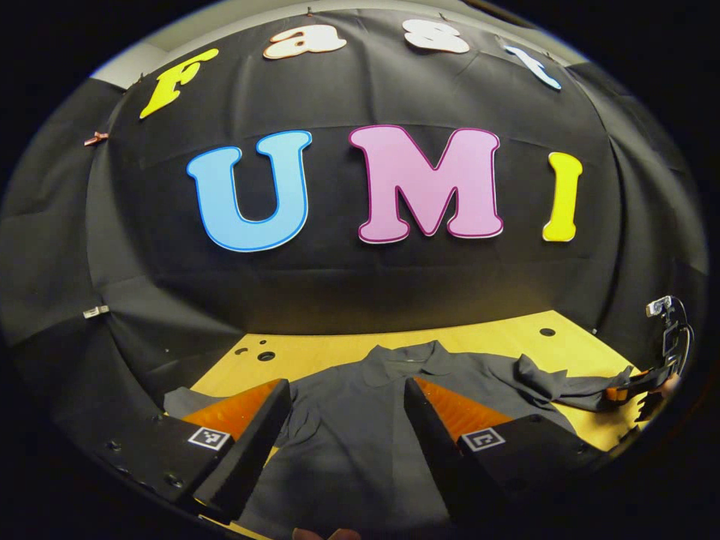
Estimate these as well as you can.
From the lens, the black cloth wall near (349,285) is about 613 millimetres away.
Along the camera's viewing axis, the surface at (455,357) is 526 millimetres out.
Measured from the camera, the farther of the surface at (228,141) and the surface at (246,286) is the surface at (246,286).
